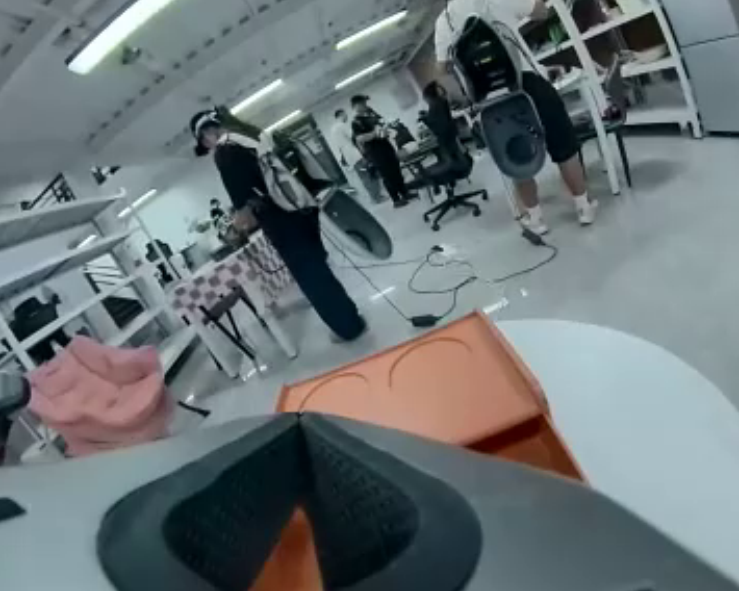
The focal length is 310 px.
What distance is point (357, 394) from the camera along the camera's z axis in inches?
13.18

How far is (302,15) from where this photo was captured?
311.2cm

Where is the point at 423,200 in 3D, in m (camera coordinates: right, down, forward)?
(0.730, -1.217, 4.035)

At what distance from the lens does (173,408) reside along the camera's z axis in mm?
1641

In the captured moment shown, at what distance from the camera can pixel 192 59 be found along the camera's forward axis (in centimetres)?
274.4

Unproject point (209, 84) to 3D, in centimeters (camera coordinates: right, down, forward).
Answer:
(-223.6, -308.1, 355.6)

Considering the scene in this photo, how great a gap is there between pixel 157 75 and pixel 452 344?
434.5 centimetres

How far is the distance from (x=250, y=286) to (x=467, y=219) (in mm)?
1970

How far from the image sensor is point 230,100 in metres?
4.479

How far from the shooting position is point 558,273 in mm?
1588

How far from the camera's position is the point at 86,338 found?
164.0 cm

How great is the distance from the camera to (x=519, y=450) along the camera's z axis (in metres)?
0.269

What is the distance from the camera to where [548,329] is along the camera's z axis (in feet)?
1.295

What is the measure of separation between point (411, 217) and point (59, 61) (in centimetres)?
388.4

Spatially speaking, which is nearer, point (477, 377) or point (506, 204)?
point (477, 377)

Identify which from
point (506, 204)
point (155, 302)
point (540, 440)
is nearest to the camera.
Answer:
point (540, 440)

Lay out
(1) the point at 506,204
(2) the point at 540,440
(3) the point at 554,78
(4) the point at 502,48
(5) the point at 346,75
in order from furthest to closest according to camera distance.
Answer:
1. (5) the point at 346,75
2. (1) the point at 506,204
3. (3) the point at 554,78
4. (4) the point at 502,48
5. (2) the point at 540,440

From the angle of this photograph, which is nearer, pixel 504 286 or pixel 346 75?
pixel 504 286

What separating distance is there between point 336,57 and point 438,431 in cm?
585.4

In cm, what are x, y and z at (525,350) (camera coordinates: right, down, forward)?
(19.5, 7.0, 38.9)

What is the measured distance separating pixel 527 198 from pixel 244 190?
5.550 ft

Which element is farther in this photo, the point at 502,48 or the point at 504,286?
the point at 504,286

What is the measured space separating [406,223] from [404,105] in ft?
9.176
